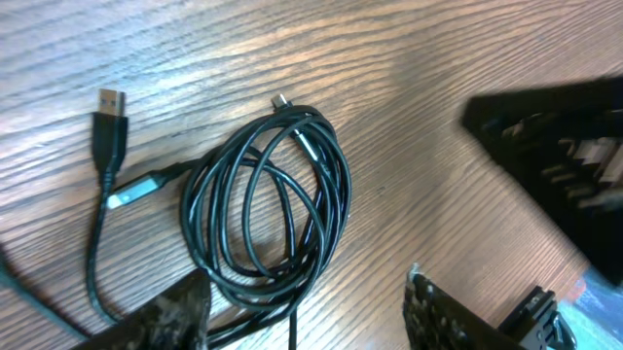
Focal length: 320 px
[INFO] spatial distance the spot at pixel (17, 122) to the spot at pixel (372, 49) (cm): 22
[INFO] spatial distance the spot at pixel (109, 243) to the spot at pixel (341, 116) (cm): 17
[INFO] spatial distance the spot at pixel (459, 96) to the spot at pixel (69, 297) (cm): 32
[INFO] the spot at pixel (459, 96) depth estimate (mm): 290
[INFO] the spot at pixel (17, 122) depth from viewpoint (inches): 6
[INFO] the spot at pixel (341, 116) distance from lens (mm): 233
